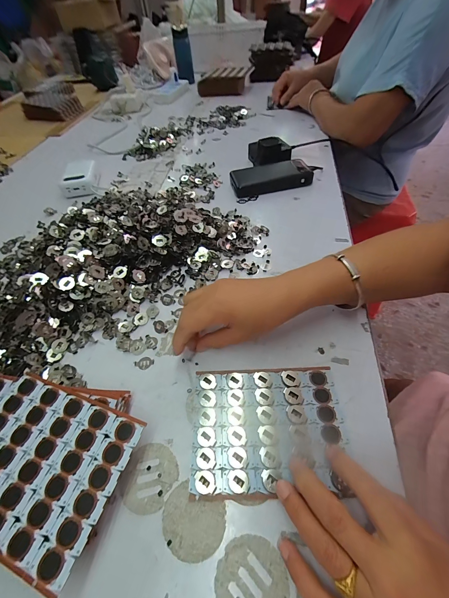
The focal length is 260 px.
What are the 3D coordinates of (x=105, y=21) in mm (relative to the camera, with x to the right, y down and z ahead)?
(-535, -1249, 1185)

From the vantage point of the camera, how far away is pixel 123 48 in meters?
1.259

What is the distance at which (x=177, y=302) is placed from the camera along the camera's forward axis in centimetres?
37.2

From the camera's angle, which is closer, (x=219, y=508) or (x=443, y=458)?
(x=219, y=508)

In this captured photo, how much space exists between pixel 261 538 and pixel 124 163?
2.460ft

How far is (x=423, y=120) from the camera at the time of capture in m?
0.621

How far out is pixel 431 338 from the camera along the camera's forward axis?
1.149m

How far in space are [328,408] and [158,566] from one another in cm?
19.6

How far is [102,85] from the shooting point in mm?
1089

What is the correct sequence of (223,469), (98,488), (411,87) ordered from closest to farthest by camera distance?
(98,488) < (223,469) < (411,87)

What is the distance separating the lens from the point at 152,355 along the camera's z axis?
32.3 cm

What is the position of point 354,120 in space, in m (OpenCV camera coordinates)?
(0.282, -0.388, 0.575)

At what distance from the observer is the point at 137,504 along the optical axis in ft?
0.767

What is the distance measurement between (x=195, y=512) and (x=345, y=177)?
0.826 meters

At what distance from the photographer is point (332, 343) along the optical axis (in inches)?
12.38

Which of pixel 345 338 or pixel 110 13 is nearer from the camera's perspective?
pixel 345 338

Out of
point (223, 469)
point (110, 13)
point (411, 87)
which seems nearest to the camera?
point (223, 469)

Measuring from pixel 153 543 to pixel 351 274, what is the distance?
0.304 meters

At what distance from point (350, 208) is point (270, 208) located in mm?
484

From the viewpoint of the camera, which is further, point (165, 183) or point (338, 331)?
point (165, 183)

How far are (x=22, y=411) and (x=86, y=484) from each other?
10.3 centimetres

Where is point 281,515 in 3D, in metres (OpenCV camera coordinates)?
(0.048, 0.182, 0.222)

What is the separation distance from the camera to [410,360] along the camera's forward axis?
1.099m
